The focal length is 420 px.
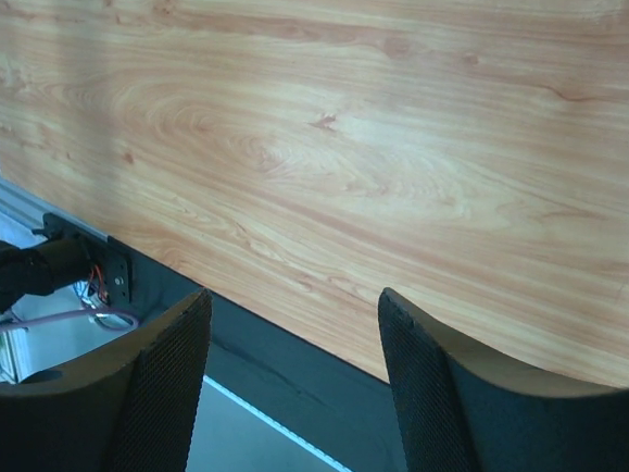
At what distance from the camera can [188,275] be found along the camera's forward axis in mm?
473

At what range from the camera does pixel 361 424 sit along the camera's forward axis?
391mm

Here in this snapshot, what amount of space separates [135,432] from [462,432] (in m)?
0.060

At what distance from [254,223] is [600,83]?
27.6 cm

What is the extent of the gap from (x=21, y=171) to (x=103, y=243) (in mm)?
220

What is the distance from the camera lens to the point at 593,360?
0.272 m

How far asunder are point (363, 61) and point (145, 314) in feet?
1.376

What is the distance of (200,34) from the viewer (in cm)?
36.3

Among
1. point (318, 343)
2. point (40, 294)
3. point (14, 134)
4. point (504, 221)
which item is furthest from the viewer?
point (14, 134)

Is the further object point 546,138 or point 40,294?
point 40,294

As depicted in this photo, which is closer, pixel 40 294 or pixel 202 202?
pixel 202 202

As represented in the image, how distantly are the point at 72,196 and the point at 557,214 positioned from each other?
1.861ft

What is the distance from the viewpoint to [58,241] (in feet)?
1.769

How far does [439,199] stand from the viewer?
29.5 centimetres

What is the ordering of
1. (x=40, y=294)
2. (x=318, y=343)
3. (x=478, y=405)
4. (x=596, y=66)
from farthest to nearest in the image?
(x=40, y=294), (x=318, y=343), (x=596, y=66), (x=478, y=405)

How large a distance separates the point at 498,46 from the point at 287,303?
0.269m

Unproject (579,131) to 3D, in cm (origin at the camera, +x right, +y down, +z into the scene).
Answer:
(14.9, -5.9, 24.1)

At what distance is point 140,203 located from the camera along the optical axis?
0.482 metres

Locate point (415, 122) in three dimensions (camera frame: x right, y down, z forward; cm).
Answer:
(6.8, -7.7, 28.7)

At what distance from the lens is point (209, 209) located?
421 mm

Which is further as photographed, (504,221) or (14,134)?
(14,134)

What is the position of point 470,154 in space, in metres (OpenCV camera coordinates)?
(0.101, -0.052, 0.275)

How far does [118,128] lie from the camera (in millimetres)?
462
